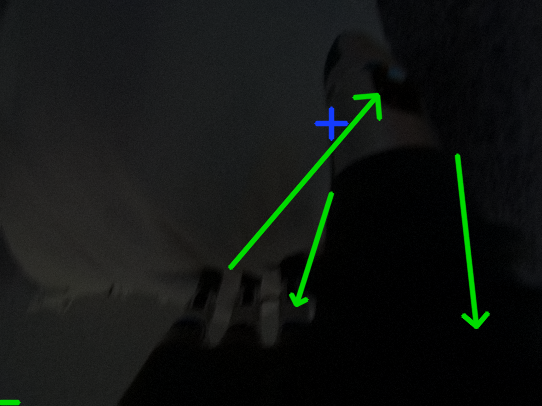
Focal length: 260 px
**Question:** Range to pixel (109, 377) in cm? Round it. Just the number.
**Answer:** 27

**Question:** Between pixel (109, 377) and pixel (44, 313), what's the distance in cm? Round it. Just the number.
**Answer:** 9

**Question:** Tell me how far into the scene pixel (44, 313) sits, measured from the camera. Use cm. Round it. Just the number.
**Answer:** 25

